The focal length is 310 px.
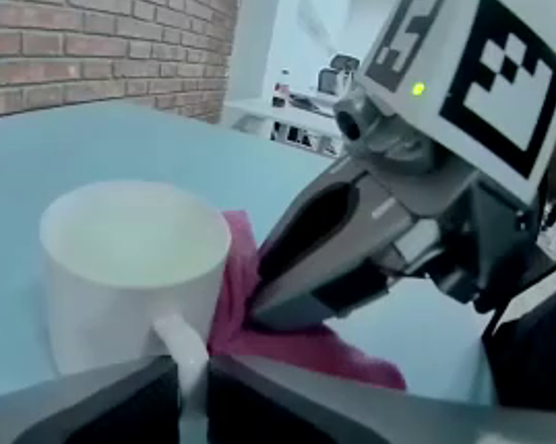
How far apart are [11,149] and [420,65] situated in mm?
469

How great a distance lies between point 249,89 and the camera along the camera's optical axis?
1364mm

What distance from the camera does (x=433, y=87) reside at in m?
0.10

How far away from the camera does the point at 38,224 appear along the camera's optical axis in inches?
8.85

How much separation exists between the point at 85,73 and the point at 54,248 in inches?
27.96

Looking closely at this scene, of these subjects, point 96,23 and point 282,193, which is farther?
point 96,23

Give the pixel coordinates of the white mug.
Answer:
(127, 267)

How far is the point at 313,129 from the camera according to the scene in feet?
3.53

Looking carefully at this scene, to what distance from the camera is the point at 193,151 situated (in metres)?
0.49

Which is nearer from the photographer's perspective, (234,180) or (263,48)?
(234,180)

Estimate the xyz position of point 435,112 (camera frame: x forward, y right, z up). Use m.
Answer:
(0.101, 0.053, 0.035)

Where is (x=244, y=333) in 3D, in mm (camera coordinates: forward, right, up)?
(172, -17, -63)

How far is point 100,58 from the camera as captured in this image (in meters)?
0.61

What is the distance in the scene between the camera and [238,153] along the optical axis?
0.55 meters

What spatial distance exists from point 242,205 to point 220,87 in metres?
1.14

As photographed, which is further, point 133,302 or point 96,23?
point 96,23

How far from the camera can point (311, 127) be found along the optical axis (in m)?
1.08

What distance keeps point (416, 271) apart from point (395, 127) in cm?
6.6
